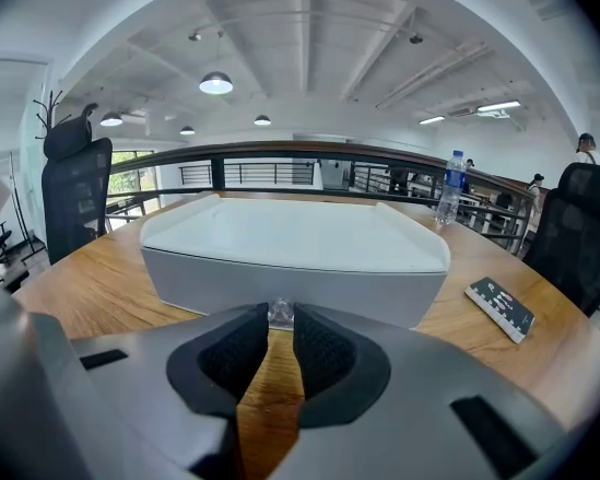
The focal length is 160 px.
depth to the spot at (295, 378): 0.10 m
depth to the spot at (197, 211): 0.16 m
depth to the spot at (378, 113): 4.55 m
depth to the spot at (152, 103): 2.77 m
